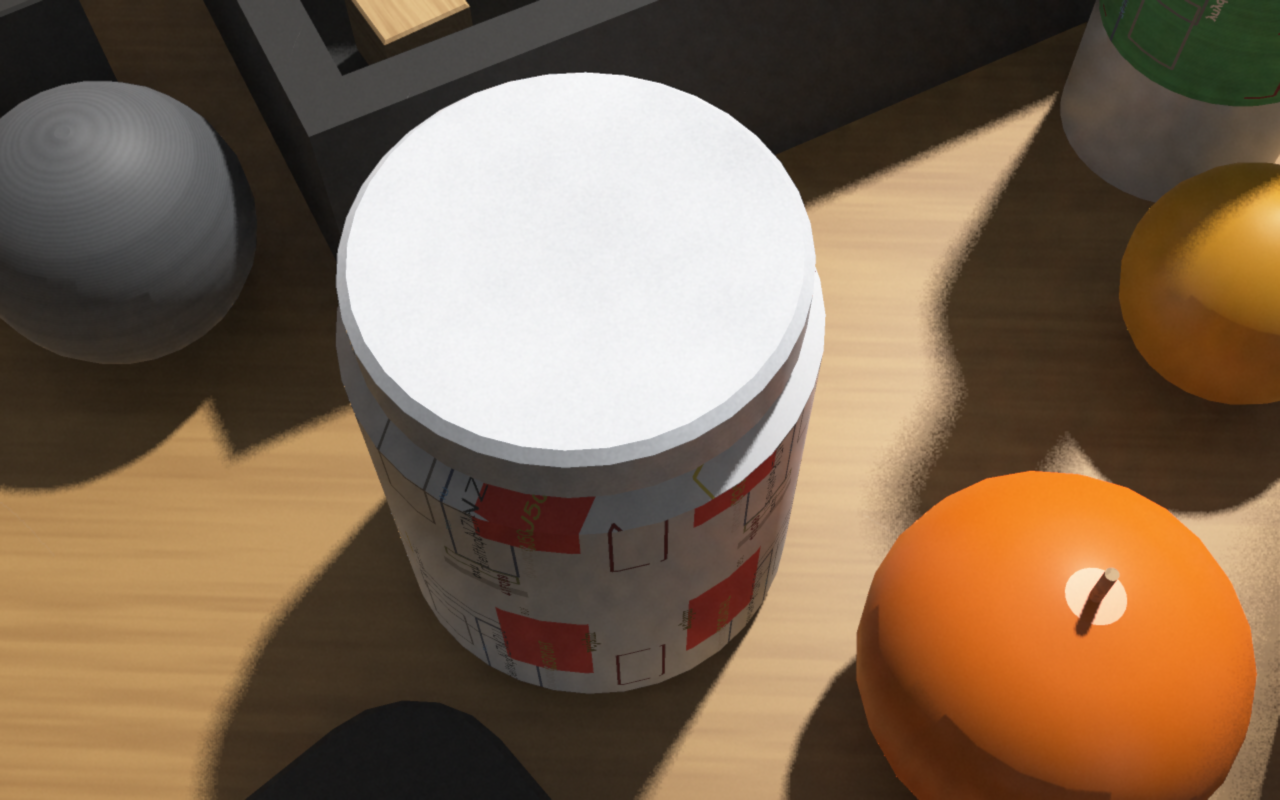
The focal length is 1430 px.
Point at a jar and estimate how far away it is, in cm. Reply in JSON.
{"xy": [584, 371], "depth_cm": 23.0}
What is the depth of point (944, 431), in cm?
34.9
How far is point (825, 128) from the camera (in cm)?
39.3
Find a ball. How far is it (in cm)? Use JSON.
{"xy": [119, 223], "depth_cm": 31.0}
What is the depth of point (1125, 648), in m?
0.250
